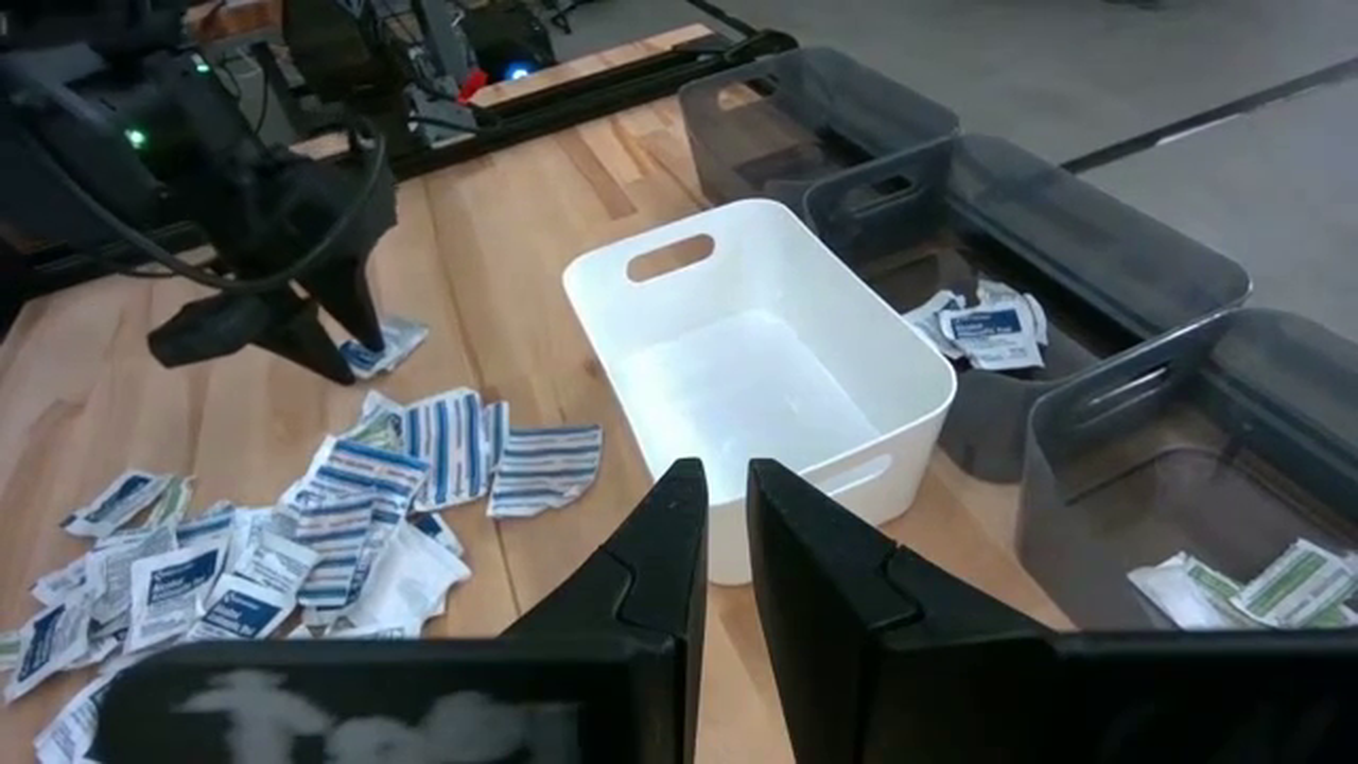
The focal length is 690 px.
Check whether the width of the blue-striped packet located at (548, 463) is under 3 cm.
no
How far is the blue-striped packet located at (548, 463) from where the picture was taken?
It's roughly 393 mm from the lens.
